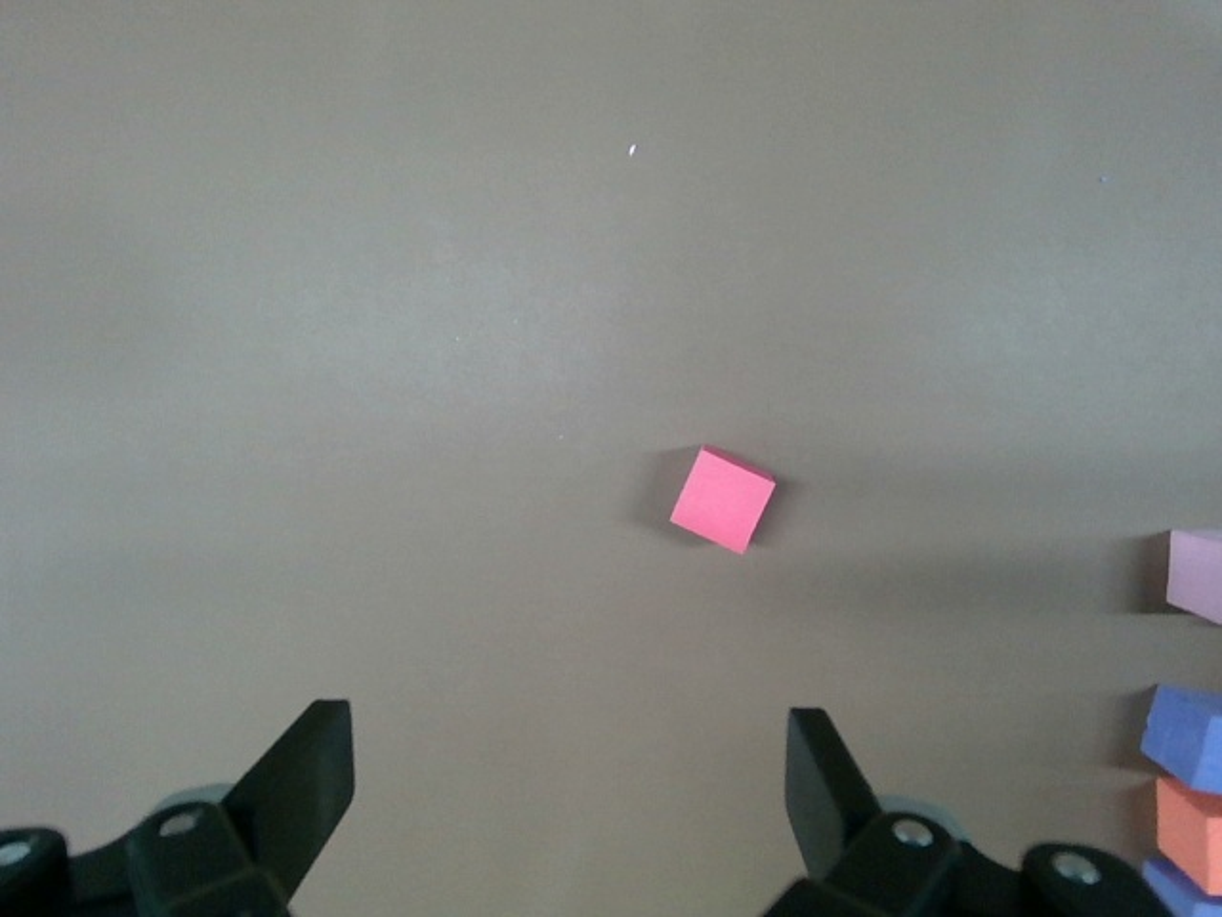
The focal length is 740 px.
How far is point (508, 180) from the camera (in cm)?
60.0
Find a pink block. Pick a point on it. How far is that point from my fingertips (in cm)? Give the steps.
Where the fingertips would meet: at (570, 746), depth: about 16.4 cm
Pink block: at (722, 497), depth: about 55.2 cm
Forward = object depth - fingertip depth = 55.2 - 16.4 = 38.8 cm
Right of the fingertips: about 8.9 cm
Down from the fingertips: about -3.9 cm
Distance = sqrt(forward^2 + right^2 + down^2) = sqrt(38.8^2 + 8.9^2 + (-3.9)^2) = 40.0 cm
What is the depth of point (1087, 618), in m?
0.59
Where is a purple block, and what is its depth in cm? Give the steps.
Position in the image: (1180, 740)
Opposite edges: (1181, 688), (1181, 780)
Size in pixels = 780 - 688 = 92 px
Physical size: about 6.9 cm
Depth = focal length * physical size / size in pixels = 740 * 6.9 / 92 = 55.5 cm
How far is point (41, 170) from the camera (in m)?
0.64
